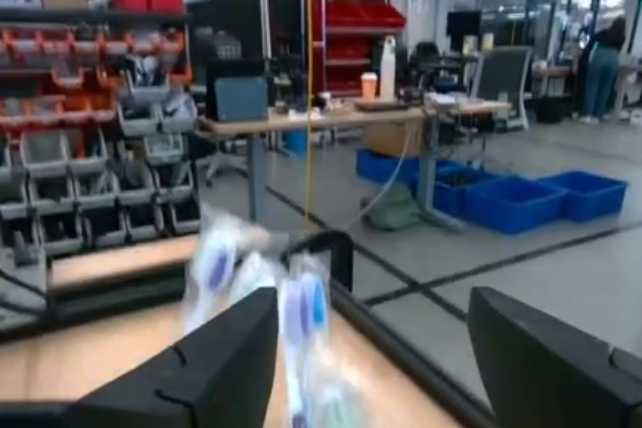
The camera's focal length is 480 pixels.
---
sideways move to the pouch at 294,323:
27 mm left
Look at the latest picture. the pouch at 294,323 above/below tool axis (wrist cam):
76 mm down
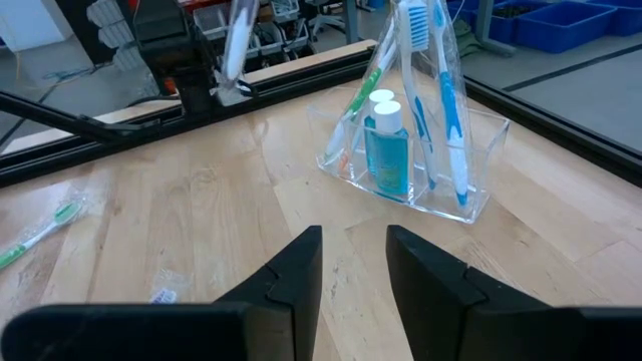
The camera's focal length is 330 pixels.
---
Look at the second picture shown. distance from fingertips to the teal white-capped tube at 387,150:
192 mm
